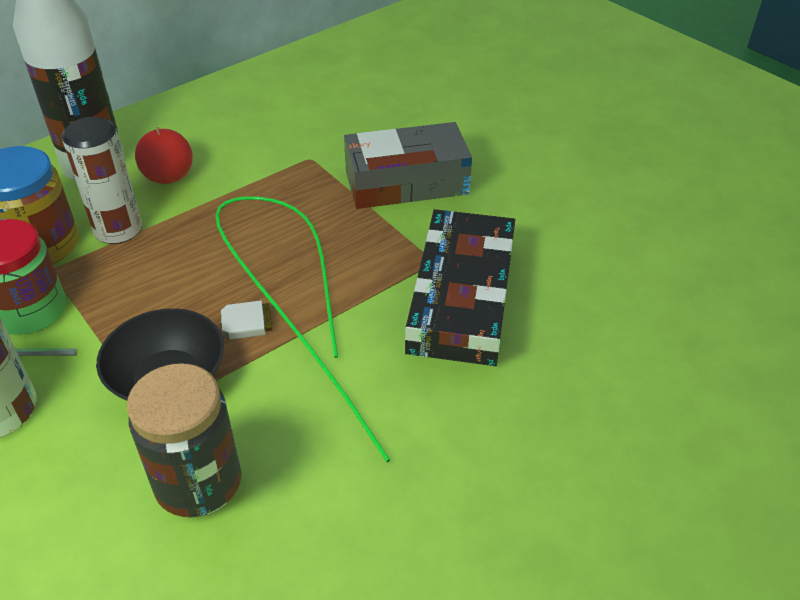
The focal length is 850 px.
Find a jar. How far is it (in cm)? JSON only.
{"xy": [184, 439], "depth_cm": 62.0}
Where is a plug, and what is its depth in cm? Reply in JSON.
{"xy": [246, 320], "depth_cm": 83.3}
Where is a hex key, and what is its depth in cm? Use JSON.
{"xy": [47, 351], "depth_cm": 81.3}
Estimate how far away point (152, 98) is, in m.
1.144
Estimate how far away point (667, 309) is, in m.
0.864
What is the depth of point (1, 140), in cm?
120.0
